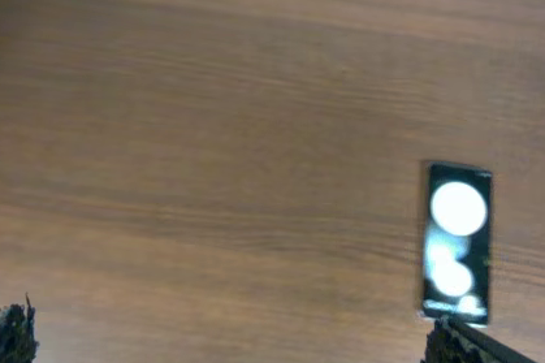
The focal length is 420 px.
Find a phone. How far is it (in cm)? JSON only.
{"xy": [459, 185], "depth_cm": 45.5}
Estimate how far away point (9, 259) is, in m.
0.43
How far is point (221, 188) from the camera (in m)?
0.46
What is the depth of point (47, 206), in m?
0.45
